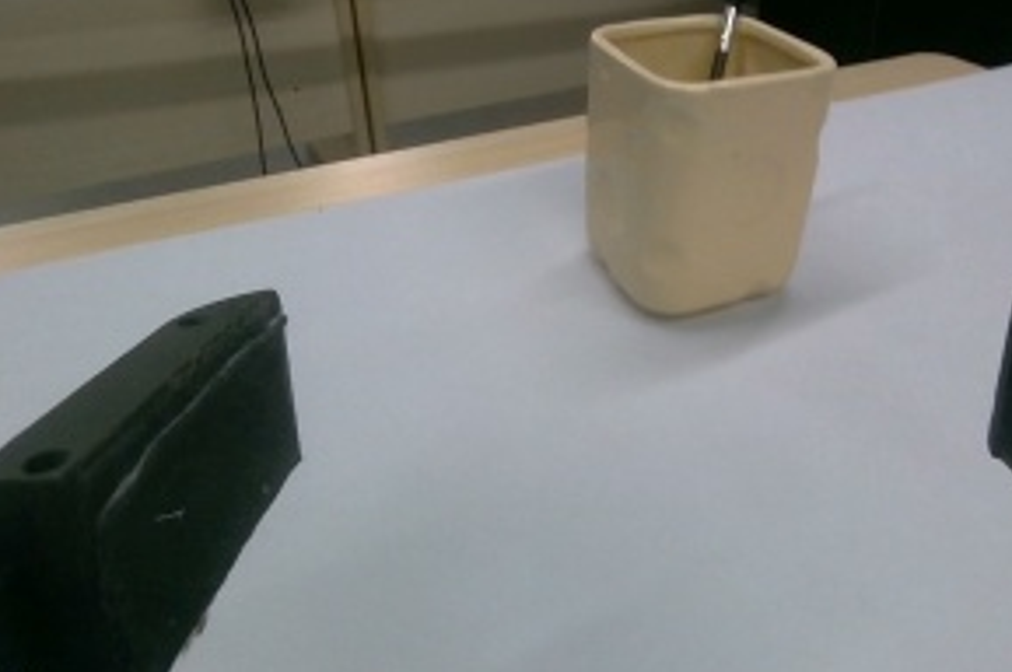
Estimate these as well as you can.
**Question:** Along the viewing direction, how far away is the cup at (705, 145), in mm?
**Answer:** The camera is 282 mm from the cup at (705, 145).

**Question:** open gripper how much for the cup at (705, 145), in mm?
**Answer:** Looks like 94 mm.

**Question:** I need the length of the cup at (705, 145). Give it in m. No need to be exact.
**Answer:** Probably 0.13 m.

